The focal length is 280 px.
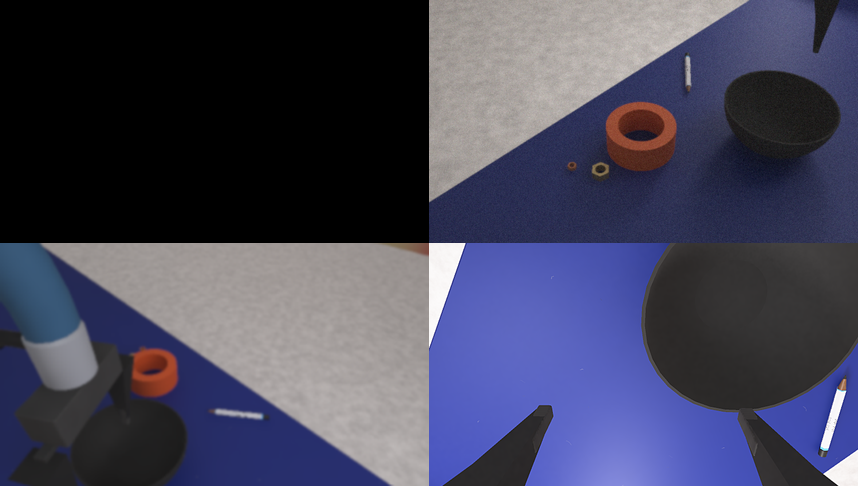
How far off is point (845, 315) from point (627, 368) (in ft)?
0.730

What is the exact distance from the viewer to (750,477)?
16.79 inches

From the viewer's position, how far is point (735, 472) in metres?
0.421

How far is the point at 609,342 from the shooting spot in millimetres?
320

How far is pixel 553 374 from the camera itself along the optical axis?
0.341 m

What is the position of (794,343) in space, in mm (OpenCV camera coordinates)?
(154, -22, 284)

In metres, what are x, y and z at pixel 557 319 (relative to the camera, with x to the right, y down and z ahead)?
(-0.094, -0.049, 0.308)

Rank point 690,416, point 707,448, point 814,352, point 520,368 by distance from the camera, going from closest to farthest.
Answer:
point 814,352 < point 520,368 < point 690,416 < point 707,448

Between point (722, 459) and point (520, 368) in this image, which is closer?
point (520, 368)

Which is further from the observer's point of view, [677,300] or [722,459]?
[722,459]

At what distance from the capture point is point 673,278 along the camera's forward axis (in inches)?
10.40

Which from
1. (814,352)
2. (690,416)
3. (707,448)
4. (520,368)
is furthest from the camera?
(707,448)

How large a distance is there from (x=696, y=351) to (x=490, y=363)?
241 mm

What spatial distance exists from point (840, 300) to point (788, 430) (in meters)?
0.202

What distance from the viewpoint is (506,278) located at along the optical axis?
287 millimetres

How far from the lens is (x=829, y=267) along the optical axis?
24.0cm

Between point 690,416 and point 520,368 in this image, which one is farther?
point 690,416

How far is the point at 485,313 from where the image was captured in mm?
305

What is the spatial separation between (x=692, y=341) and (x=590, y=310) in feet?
0.382

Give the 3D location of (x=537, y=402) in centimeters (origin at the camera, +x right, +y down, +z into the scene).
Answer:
(-13.6, 4.9, 36.1)

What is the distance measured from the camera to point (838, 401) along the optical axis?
1.134 feet

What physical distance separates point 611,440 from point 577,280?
0.220 metres

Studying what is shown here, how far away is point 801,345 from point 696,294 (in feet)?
0.381
